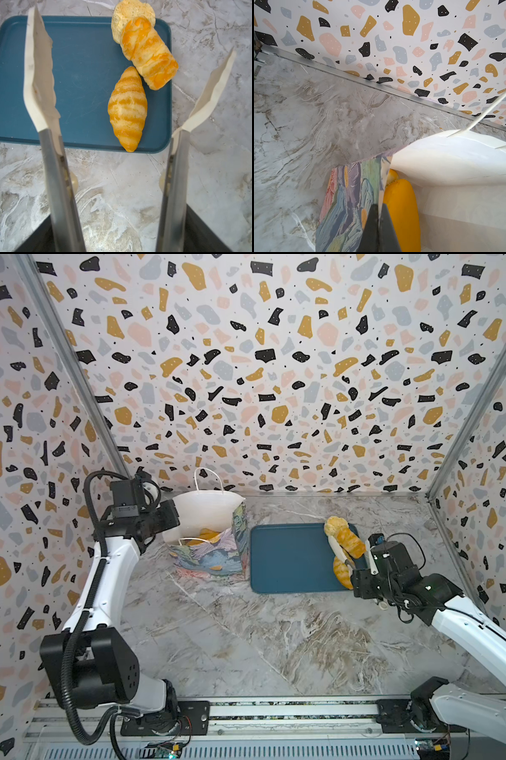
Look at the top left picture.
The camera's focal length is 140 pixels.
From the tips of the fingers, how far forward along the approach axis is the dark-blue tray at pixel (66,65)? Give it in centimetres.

Close to 25.8 cm.

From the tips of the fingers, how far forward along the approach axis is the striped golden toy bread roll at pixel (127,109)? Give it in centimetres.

Close to 14.8 cm.

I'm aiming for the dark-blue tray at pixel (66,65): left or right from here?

That's left.

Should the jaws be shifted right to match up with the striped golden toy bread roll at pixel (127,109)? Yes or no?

yes

